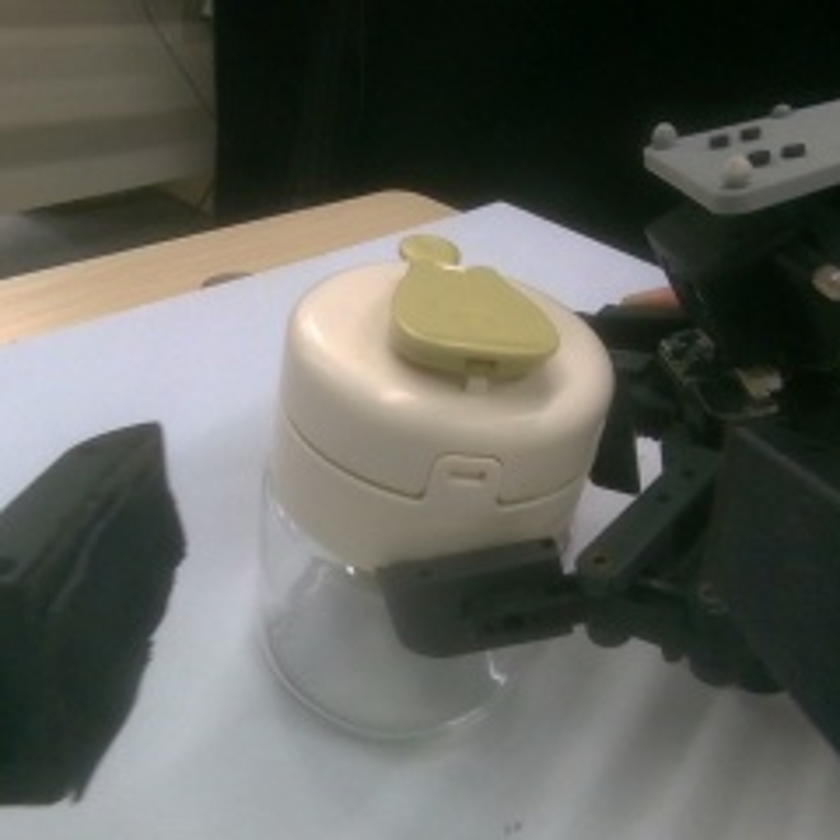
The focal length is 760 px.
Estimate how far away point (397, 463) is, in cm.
15.8
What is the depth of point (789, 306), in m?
0.16
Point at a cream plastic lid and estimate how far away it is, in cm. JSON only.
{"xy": [446, 379], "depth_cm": 15.9}
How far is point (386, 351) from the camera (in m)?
0.16
